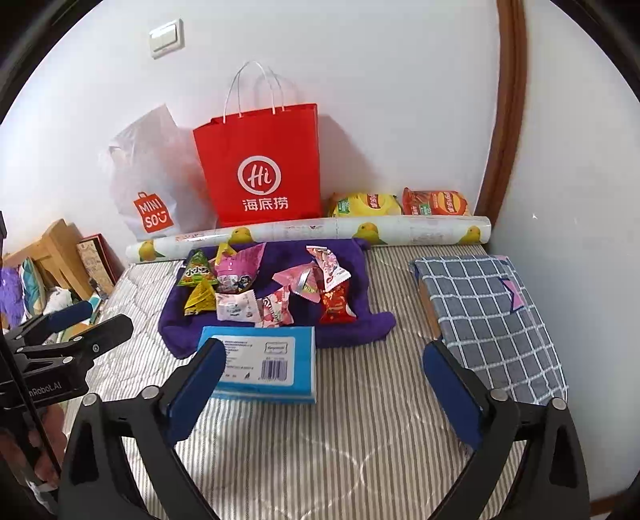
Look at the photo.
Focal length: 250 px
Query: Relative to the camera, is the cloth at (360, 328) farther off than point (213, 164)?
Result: no
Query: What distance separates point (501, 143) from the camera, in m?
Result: approx. 0.445 metres
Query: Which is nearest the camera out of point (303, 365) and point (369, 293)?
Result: point (303, 365)
